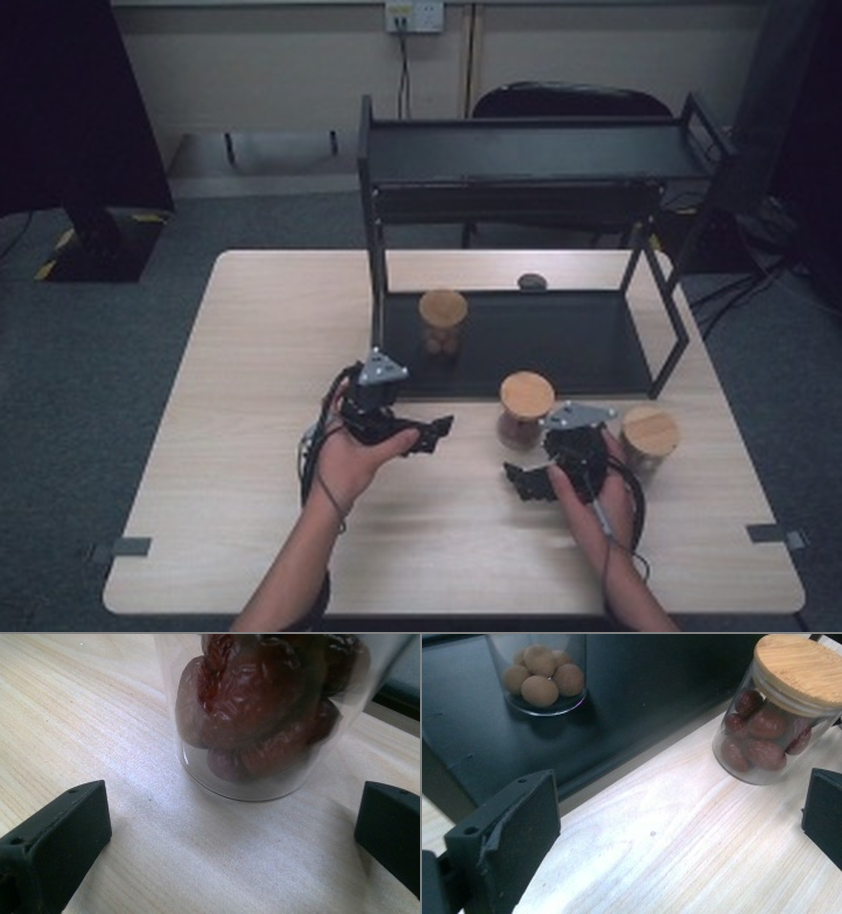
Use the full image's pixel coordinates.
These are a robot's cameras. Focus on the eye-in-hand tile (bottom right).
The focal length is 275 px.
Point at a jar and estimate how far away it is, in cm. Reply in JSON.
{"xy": [779, 718], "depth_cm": 16.7}
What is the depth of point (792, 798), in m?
0.213
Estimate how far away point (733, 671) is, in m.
0.291
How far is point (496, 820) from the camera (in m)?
0.064
